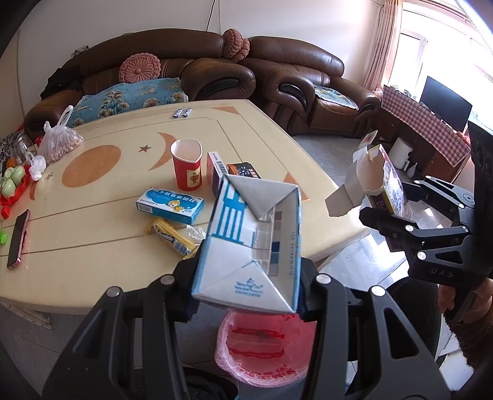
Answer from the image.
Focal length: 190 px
max dimension of the red paper cup at column 186, row 168 (inches):
4
the blue medicine box at column 169, row 205 range from camera (inches):
12
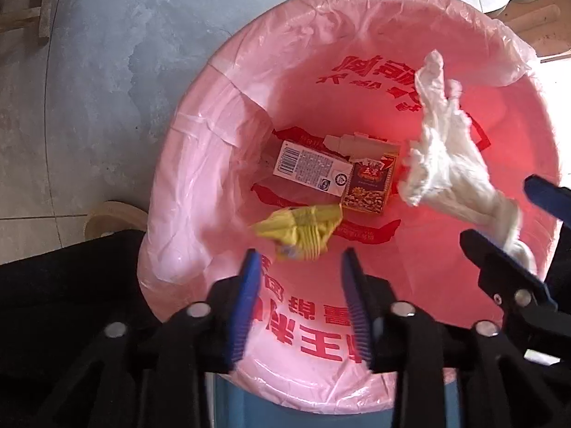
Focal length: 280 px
max dimension of the cartons at column 331, row 177 (inches):
3
the bin at column 191, row 150 range from camera (inches):
4
